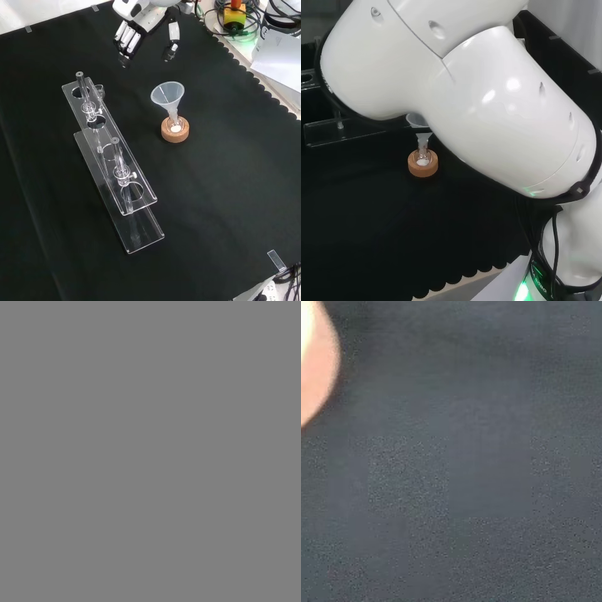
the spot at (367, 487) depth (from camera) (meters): 0.289
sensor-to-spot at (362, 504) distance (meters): 0.287
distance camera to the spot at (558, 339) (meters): 0.304
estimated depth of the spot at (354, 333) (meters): 0.316
